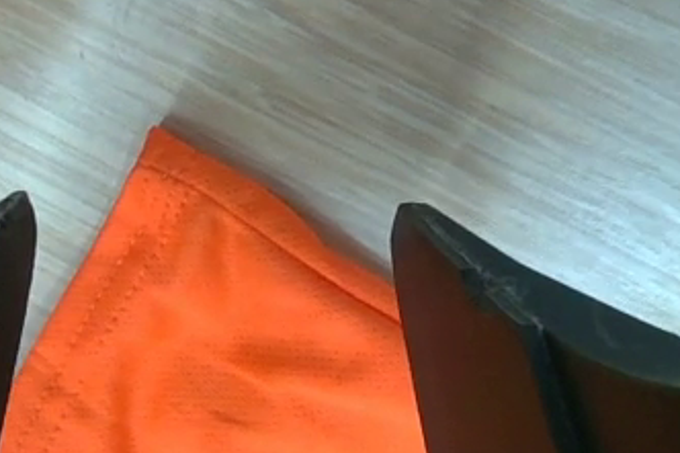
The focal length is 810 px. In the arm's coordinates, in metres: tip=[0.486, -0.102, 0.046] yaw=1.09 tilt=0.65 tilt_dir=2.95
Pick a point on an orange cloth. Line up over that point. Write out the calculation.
Orange cloth: pixel (209, 445)
Where the gripper would land: (249, 170)
Error right in the image ≈ -0.010 m
Error up in the image ≈ -0.075 m
Image right, in the arm's axes = (cos(yaw), sin(yaw)) = (cos(1.09), sin(1.09)) = (0.462, 0.887)
Image up, in the arm's axes = (-sin(yaw), cos(yaw)) = (-0.887, 0.462)
Move = error right × image right + error up × image up = -0.010 × (0.462, 0.887) + (-0.075) × (-0.887, 0.462) = (0.062, -0.044) m
Goal = tip + move = (0.486, -0.102) + (0.062, -0.044) = (0.548, -0.146) m
Distance to move = √(0.062² + (-0.044)²) = 0.076 m
Lined up to begin with (within 0.02 m)? 0.076 ≥ 0.02, so no
